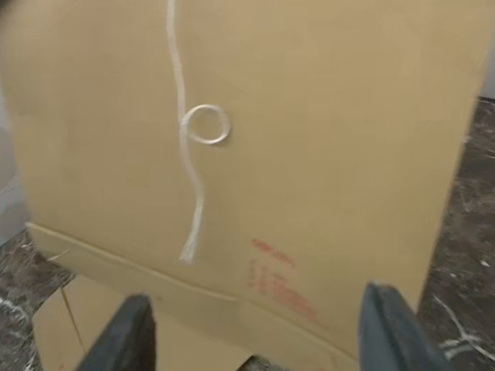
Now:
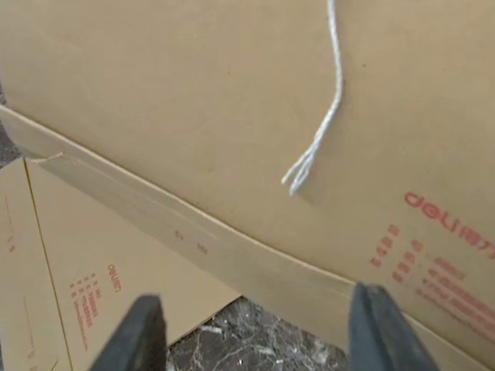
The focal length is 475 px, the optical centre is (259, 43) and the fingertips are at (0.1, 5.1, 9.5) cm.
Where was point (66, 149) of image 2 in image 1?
[72, 246]
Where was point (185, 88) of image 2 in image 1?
[133, 192]
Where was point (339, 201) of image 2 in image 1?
[223, 252]
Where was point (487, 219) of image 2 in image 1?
[287, 246]
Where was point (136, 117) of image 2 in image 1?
[112, 218]
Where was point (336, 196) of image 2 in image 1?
[220, 251]
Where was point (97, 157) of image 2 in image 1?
[90, 247]
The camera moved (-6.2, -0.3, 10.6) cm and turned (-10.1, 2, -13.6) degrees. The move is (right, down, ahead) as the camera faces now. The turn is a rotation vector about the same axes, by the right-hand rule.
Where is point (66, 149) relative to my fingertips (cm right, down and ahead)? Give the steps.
In image 1: (72, 246)
Lens distortion: small, but non-square pixels can throw off triangulation
Depth ≈ 19.5 cm
Right of the camera ≈ -7.9 cm
Down from the camera ≈ 4.1 cm
Offset = (right, down, depth) - fingertips = (-7.9, 4.1, 19.5) - (0.1, 5.1, 9.5) = (-8.0, -1.0, 10.0) cm
If I closed now, would that point be between the fingertips? no
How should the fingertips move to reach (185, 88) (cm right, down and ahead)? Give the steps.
In image 1: (133, 192)
Lens distortion: small
Corrected for the turn = (133, 192) rotated by (10.1, -2, 13.6) degrees = (98, 71)
Disparity in x = 98 - 185 = -87 px
Pixels from centre = 98 - 259 = -161 px
Depth = (focal length · move right - pixels from centre · move ahead) / disparity = (475 · (-6.2) - (-161) · 10.6) / (-87) = (-2945 - (-1706.6)) / (-87) = -1238.4 / (-87) = 14.2 cm
Right of the camera = (x - centre x) · depth / focal length = (185 - 259) · 14.2 / 475 = -2.2 cm
Down from the camera = (y - centre y) · depth / focal length = (88 - 43) · 14.2 / 475 = 1.3 cm
Offset = (right, down, depth) - fingertips = (-2.2, 1.3, 14.2) - (0.1, 5.1, 9.5) = (-2.3, -3.8, 4.7) cm
If I closed now, would that point be between the fingertips? no
